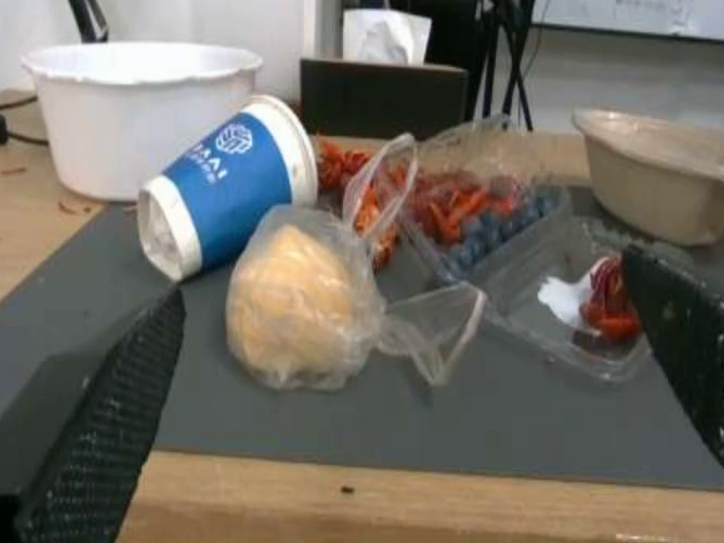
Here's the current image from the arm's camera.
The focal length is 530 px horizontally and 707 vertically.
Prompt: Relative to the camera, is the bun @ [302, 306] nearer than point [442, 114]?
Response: yes

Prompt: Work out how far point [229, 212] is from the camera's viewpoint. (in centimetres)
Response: ~37.9cm

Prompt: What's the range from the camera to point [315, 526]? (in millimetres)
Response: ~231mm

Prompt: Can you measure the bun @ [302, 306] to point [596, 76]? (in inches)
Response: ~109.5in

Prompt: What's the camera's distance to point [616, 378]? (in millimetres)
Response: ~309mm

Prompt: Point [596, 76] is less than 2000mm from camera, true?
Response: no

